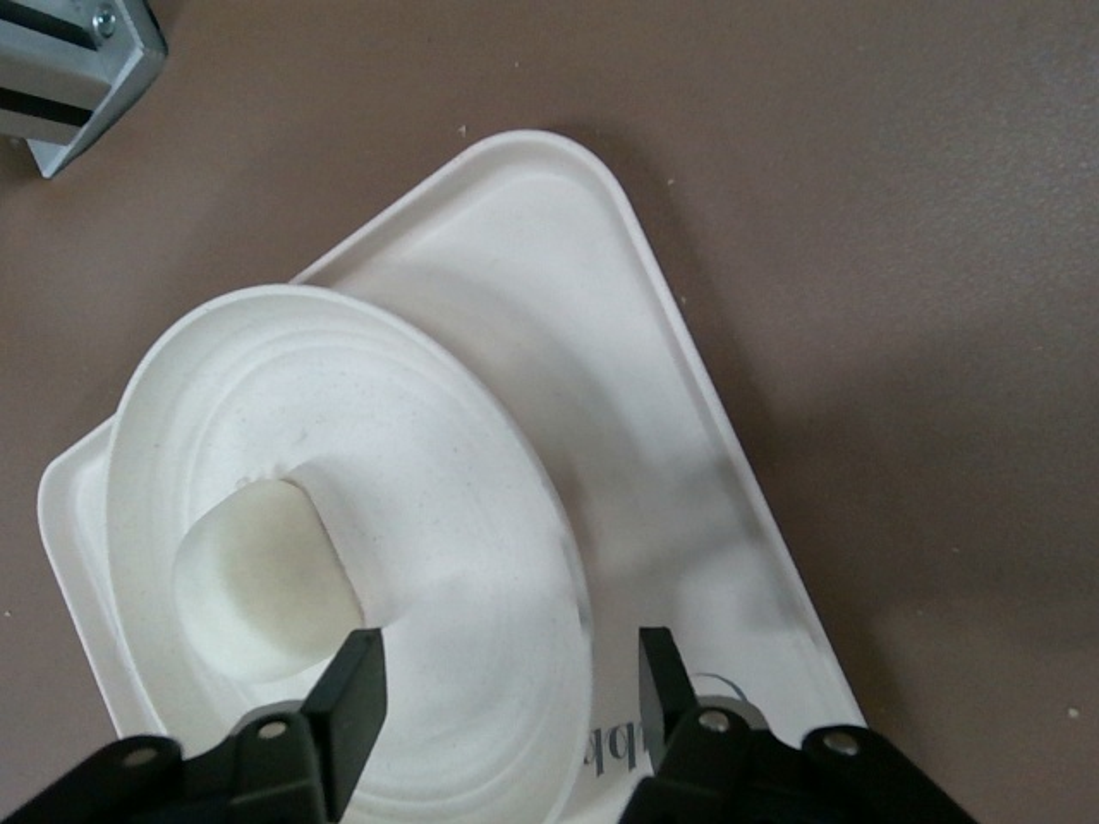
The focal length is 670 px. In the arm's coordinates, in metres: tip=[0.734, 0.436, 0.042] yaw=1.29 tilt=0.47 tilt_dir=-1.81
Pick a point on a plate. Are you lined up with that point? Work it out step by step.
Plate: at (431, 483)
Where the gripper would land: (572, 601)
Offset right in the picture ≈ -0.046 m
Offset up in the picture ≈ 0.032 m
Picture right, in the arm's axes = (cos(yaw), sin(yaw)) = (cos(1.29), sin(1.29)) = (0.277, 0.961)
Picture up, in the arm's axes = (-sin(yaw), cos(yaw)) = (-0.961, 0.277)
Move = offset right × picture right + offset up × picture up = -0.046 × (0.277, 0.961) + 0.032 × (-0.961, 0.277) = (-0.043, -0.035) m
Target = tip + move = (0.734, 0.436) + (-0.043, -0.035) = (0.691, 0.401) m
Length of the move = √((-0.043)² + (-0.035)²) = 0.055 m
Lined up (within 0.02 m)? 0.055 ≥ 0.02, so no
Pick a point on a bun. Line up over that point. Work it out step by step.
Bun: at (260, 569)
Where the gripper would land: (572, 601)
Offset right in the picture ≈ -0.086 m
Offset up in the picture ≈ 0.009 m
Picture right, in the arm's axes = (cos(yaw), sin(yaw)) = (cos(1.29), sin(1.29)) = (0.277, 0.961)
Picture up, in the arm's axes = (-sin(yaw), cos(yaw)) = (-0.961, 0.277)
Move = offset right × picture right + offset up × picture up = -0.086 × (0.277, 0.961) + 0.009 × (-0.961, 0.277) = (-0.032, -0.080) m
Target = tip + move = (0.734, 0.436) + (-0.032, -0.080) = (0.702, 0.356) m
Length of the move = √((-0.032)² + (-0.080)²) = 0.086 m
Lined up before moving (within 0.02 m)? 0.086 ≥ 0.02, so no
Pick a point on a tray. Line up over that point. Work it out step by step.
Tray: at (567, 258)
Where the gripper would land: (572, 601)
Offset right in the picture ≈ 0.001 m
Offset up in the picture ≈ 0.098 m
Picture right, in the arm's axes = (cos(yaw), sin(yaw)) = (cos(1.29), sin(1.29)) = (0.277, 0.961)
Picture up, in the arm's axes = (-sin(yaw), cos(yaw)) = (-0.961, 0.277)
Move = offset right × picture right + offset up × picture up = 0.001 × (0.277, 0.961) + 0.098 × (-0.961, 0.277) = (-0.094, 0.028) m
Target = tip + move = (0.734, 0.436) + (-0.094, 0.028) = (0.640, 0.464) m
Length of the move = √((-0.094)² + 0.028²) = 0.098 m
Lined up before moving (within 0.02 m)? 0.098 ≥ 0.02, so no
